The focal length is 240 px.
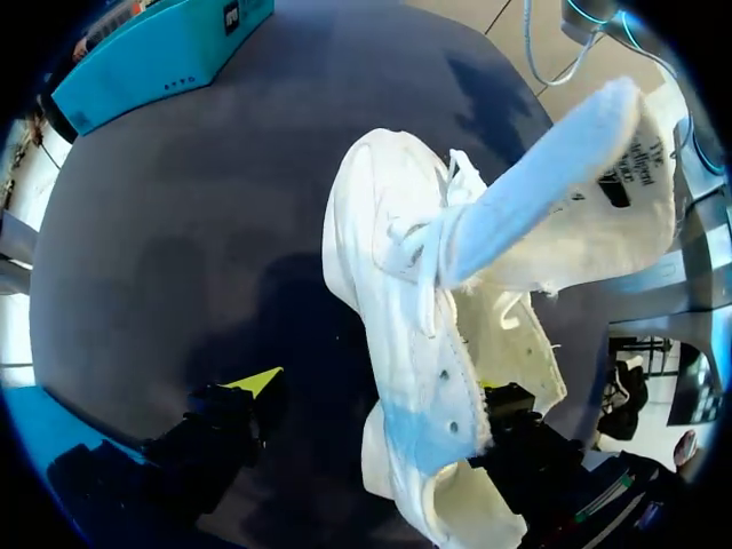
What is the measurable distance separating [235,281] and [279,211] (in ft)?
0.208

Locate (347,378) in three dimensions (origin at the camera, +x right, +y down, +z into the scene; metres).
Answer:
(-0.012, 0.069, 0.162)

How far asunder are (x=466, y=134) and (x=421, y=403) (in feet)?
0.960

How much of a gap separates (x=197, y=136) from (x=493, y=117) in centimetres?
38.7

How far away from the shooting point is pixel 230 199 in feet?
0.545

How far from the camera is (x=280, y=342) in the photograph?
0.515 feet

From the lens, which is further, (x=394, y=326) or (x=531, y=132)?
(x=531, y=132)

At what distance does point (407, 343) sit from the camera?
80 mm

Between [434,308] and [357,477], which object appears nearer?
[434,308]

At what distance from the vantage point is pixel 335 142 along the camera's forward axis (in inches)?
7.68

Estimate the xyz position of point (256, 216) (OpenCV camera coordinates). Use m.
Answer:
(-0.082, -0.049, 0.169)

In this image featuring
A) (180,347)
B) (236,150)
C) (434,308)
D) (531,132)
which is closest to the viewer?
(434,308)

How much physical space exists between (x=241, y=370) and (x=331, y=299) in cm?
8.3

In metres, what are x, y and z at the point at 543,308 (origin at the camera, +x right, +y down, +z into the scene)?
(0.202, 0.031, 0.215)

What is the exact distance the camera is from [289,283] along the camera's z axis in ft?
0.543

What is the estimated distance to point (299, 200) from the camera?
0.584 ft

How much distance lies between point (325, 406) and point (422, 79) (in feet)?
1.316

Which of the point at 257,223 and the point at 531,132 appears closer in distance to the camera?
the point at 257,223

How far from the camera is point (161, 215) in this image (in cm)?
15.0

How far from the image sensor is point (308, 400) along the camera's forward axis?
0.153m

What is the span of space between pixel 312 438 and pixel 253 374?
0.064m

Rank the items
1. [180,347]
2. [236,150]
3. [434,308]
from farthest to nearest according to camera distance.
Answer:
[236,150] > [180,347] > [434,308]

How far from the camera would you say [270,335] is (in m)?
0.156
